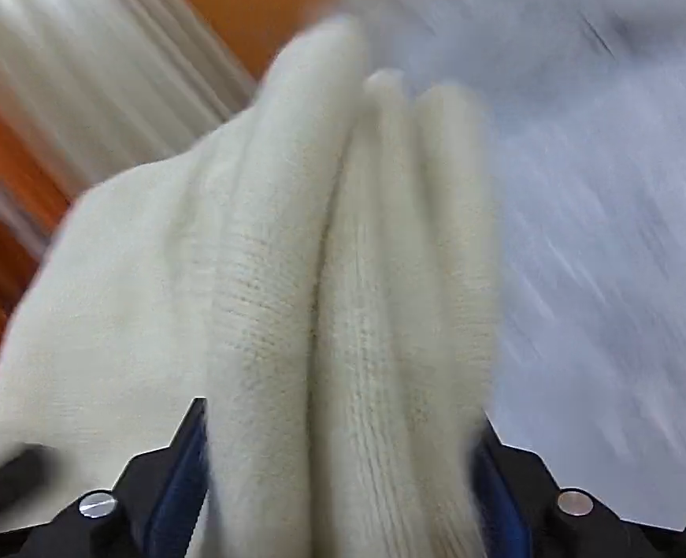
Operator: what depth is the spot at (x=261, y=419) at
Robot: around 3.6 in
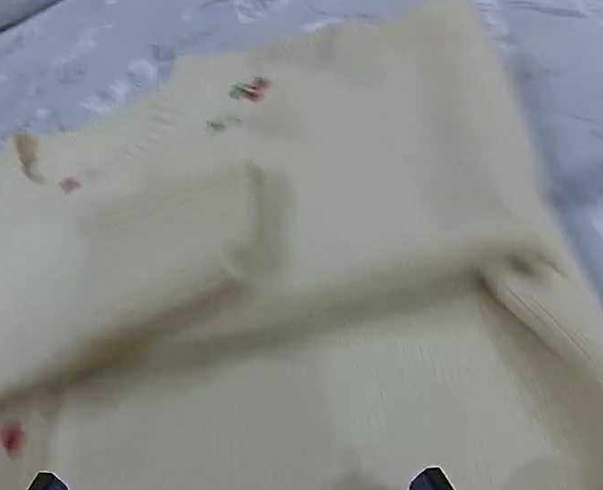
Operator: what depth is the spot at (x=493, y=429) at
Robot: around 6.8 in
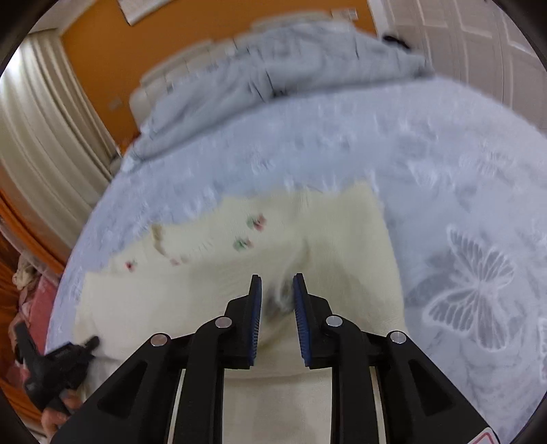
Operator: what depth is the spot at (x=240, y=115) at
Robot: around 26.6 in
